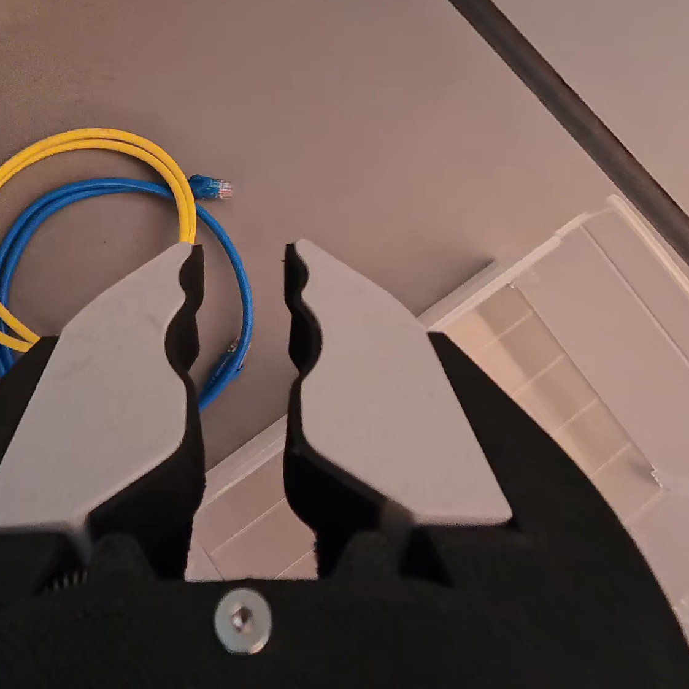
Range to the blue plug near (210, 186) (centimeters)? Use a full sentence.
The distance between the lens and the blue plug near (210, 186) is 29.0 cm.

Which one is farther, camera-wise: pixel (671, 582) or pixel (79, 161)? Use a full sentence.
Looking at pixel (671, 582) and pixel (79, 161), the one further back is pixel (671, 582).

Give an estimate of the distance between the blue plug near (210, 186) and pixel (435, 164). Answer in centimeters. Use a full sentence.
The segment joining the blue plug near (210, 186) and pixel (435, 164) has a length of 15.4 cm.

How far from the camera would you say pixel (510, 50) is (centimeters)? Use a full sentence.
Pixel (510, 50) has a depth from the camera of 35.0 cm.

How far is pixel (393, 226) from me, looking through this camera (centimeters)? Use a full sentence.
As far as I can tell, pixel (393, 226) is 33.5 cm from the camera.

